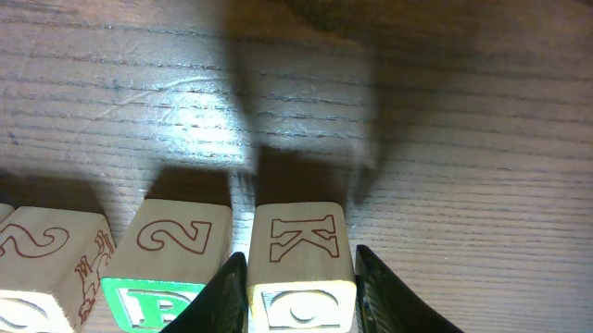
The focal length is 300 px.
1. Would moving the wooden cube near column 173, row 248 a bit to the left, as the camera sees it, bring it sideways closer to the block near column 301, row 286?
no
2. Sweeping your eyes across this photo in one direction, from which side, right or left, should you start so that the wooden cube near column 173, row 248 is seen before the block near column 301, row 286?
left
